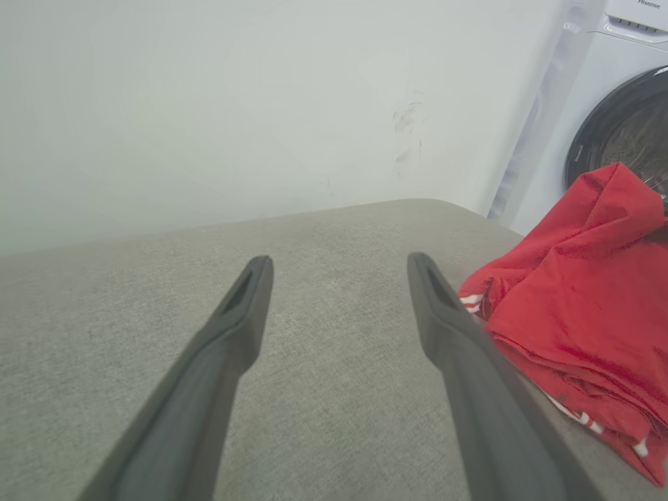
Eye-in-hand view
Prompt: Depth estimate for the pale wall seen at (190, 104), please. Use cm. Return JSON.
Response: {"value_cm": 50.1}

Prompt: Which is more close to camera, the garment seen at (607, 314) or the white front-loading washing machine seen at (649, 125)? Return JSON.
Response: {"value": "garment"}

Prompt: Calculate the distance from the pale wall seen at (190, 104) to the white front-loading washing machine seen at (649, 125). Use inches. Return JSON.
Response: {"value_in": 45.8}

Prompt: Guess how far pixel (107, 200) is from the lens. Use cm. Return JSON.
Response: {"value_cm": 50.0}

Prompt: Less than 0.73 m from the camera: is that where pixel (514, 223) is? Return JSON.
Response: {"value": false}

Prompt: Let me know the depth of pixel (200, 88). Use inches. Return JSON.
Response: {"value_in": 19.6}

